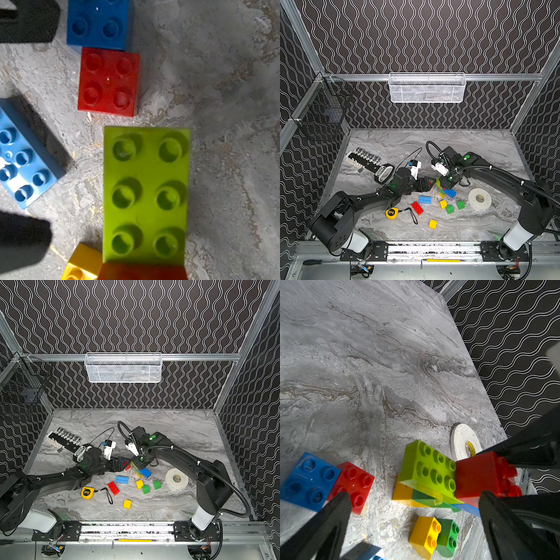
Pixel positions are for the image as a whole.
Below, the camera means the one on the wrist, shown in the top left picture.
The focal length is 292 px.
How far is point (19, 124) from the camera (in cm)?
19.2
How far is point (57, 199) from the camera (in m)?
0.212
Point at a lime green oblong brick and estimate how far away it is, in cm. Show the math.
Location: (144, 194)
Opposite edges: (103, 195), (187, 197)
Size in pixels = √((187 - 103)² + (197 - 195)²) = 84 px
Actual size ≈ 3.2 cm
Distance = focal length × actual size / size in pixels = 292 × 3.2 / 84 = 11.1 cm
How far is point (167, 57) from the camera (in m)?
0.191
